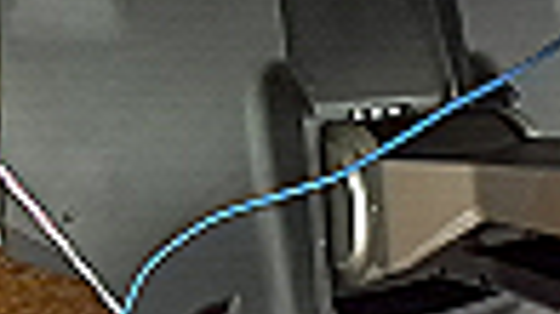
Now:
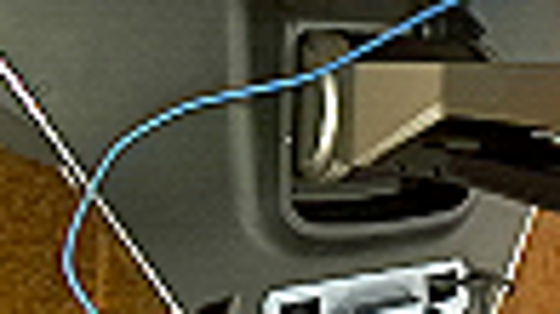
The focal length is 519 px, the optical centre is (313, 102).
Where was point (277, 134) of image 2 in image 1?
[309, 237]
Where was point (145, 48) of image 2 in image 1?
[166, 160]
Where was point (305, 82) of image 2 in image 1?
[329, 185]
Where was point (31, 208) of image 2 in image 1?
[74, 312]
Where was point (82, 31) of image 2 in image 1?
[102, 151]
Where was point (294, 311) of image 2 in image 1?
out of view
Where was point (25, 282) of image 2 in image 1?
out of view
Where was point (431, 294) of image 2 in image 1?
out of view
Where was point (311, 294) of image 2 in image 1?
out of view
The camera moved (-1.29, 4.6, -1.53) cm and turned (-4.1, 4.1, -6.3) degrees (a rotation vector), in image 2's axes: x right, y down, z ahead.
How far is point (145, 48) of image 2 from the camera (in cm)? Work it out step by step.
Match in image 1: (166, 160)
Lens distortion: small
Without the rotation = (166, 160) rotated by (4.1, -4.1, 6.3) degrees = (122, 105)
Shift in y = 105 - 48 = 57 px
Pixels from centre = 105 - 102 = 3 px
Depth = (focal length · move down - pixels from centre · move ahead) / shift = (519 · 4.6 - 3 · (-1.53)) / 57 = (2387.4 - (-4.59)) / 57 = 2391.99 / 57 = 42.0 cm
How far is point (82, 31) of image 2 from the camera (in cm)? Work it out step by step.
Match in image 1: (102, 151)
Lens distortion: small
Without the rotation = (102, 151) rotated by (4.1, -4.1, 6.3) degrees = (56, 89)
Shift in y = 89 - 31 = 58 px
Pixels from centre = 89 - 102 = -13 px
Depth = (focal length · move down - pixels from centre · move ahead) / shift = (519 · 4.6 - (-13) · (-1.53)) / 58 = (2387.4 - 19.89) / 58 = 2367.51 / 58 = 40.8 cm
